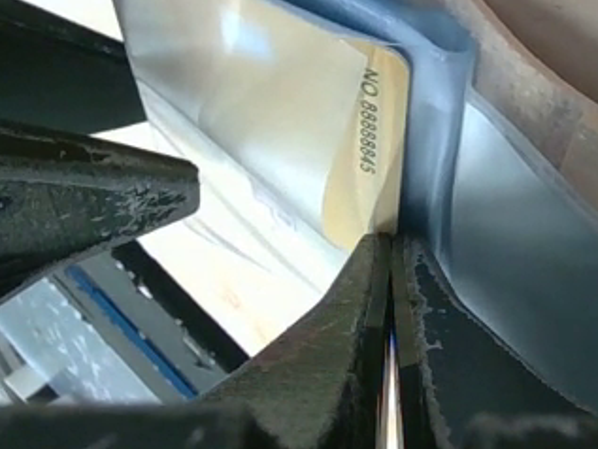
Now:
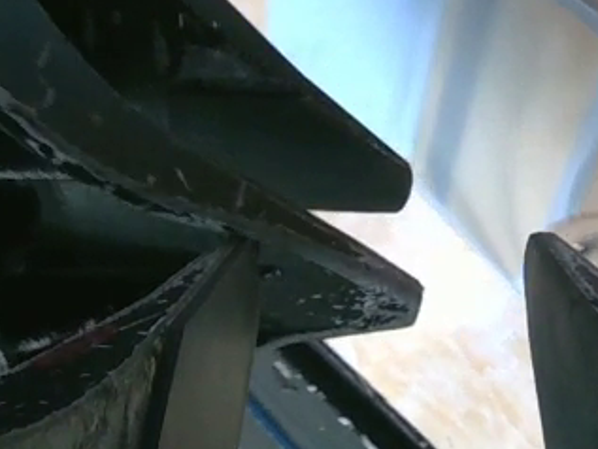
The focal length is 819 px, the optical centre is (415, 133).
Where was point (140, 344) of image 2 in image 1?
on the gripper
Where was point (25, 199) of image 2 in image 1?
moved
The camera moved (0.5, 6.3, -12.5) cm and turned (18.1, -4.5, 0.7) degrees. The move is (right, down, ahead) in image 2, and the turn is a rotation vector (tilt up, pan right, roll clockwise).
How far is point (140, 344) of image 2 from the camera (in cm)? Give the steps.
In image 1: it moves with the camera, so can't triangulate
Depth by eye ≈ 9.0 cm
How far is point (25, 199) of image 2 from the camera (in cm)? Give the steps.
In image 1: it moved, so can't triangulate
Depth by eye ≈ 13.3 cm
